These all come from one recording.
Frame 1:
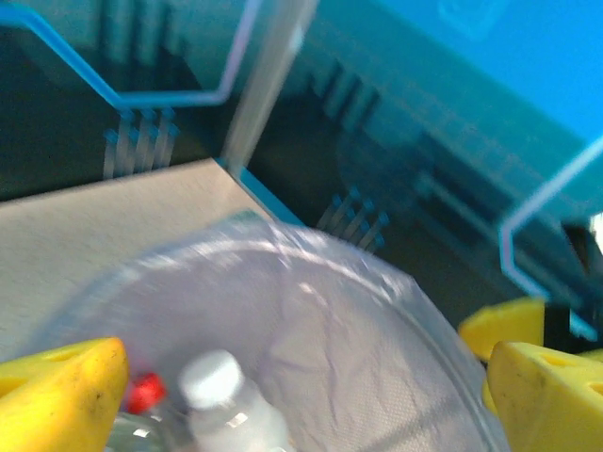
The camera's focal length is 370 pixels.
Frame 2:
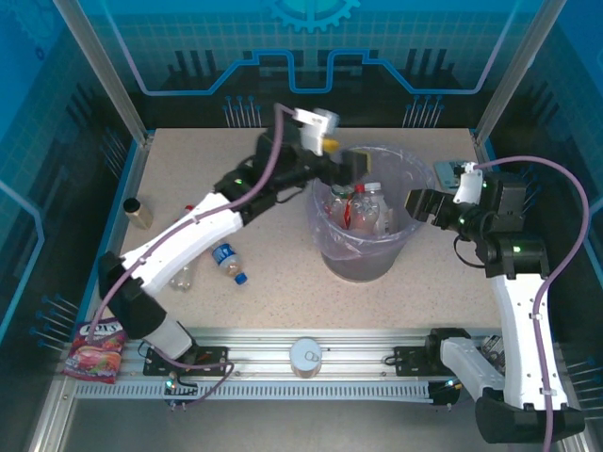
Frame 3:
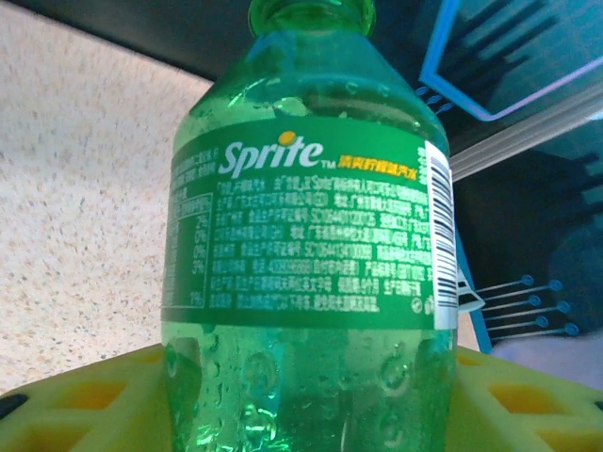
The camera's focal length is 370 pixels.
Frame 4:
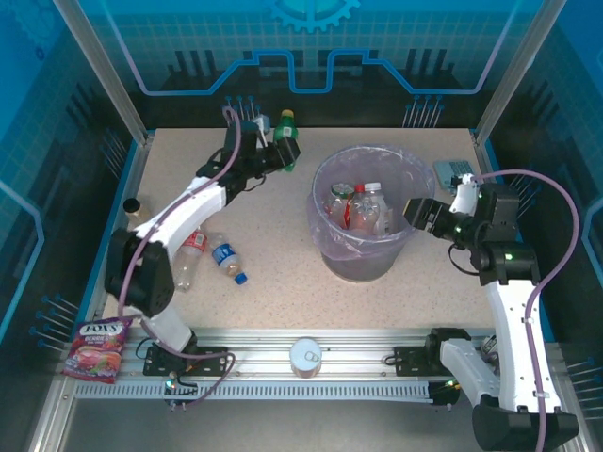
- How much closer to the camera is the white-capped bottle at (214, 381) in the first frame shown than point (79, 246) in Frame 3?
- 4.6 cm.
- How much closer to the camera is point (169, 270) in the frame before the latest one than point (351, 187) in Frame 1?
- 61.1 cm.
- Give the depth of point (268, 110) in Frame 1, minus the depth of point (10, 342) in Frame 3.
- 50.1 cm.
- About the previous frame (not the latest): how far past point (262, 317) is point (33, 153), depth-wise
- 22.9 cm.
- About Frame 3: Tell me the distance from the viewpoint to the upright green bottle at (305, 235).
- 6.3 cm.
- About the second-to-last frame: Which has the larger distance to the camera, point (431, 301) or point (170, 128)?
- Point (170, 128).
